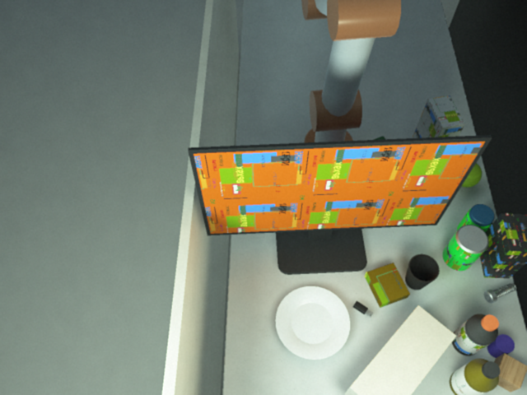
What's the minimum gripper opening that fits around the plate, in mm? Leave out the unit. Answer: 168
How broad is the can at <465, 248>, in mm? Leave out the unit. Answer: 72
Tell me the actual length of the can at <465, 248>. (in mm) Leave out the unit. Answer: 121
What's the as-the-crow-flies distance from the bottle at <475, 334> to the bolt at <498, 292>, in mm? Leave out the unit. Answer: 189
